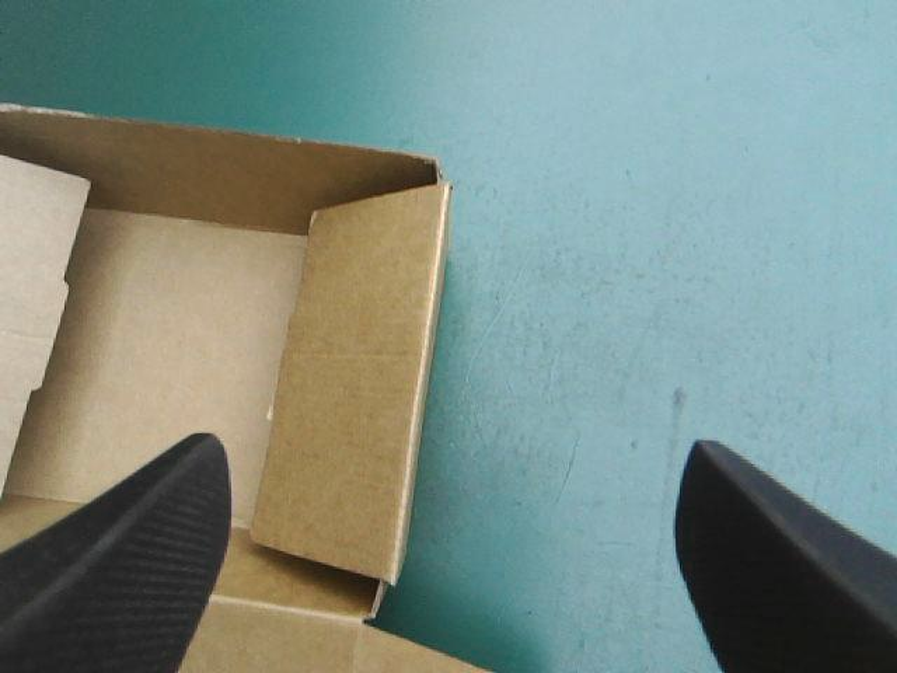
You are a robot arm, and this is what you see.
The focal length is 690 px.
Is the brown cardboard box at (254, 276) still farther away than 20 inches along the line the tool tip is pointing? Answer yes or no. No
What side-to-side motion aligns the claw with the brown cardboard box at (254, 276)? The lateral offset of the brown cardboard box at (254, 276) from the gripper fingertips is 4.8 inches to the left.
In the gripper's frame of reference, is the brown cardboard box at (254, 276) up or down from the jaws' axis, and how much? The gripper's vertical error to the brown cardboard box at (254, 276), expressed in its own frame, is 2.5 inches down.
